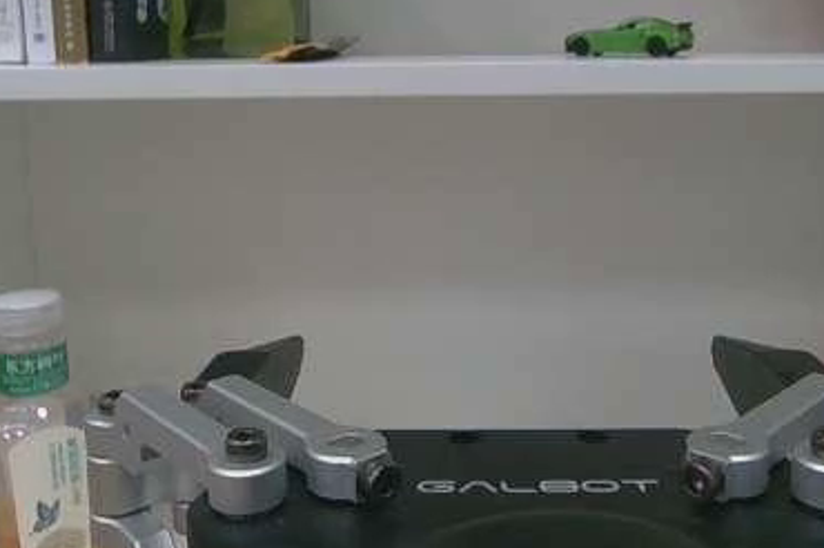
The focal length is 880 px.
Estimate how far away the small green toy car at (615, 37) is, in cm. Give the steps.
Real size ≈ 8.0 cm
Edges: (566, 37), (693, 37)
Apparent size = 693 - 566 = 127 px
Distance = focal length · real size / apparent size = 880 · 8.0 / 127 = 55.4 cm
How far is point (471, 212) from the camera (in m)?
0.737
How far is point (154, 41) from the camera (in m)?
0.571
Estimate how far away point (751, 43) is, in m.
0.723
